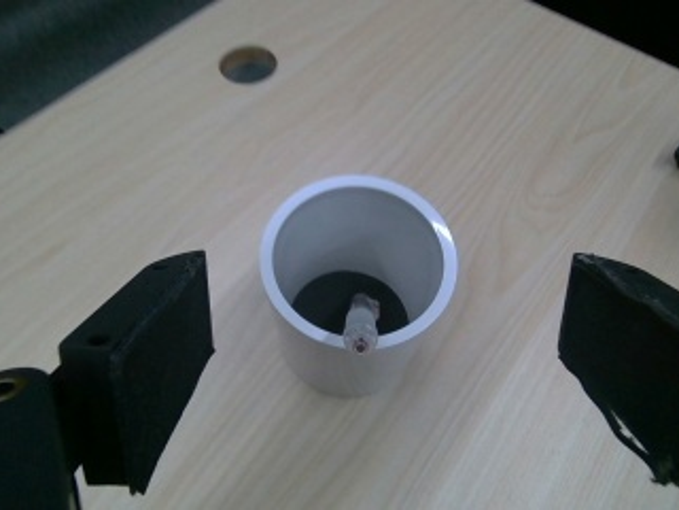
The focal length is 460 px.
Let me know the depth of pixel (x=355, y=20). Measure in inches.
16.8 inches
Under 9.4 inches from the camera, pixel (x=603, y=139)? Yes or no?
no
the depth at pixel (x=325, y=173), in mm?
340 millimetres
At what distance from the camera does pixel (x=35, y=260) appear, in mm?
297 millimetres
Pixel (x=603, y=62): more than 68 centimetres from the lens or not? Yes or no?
no
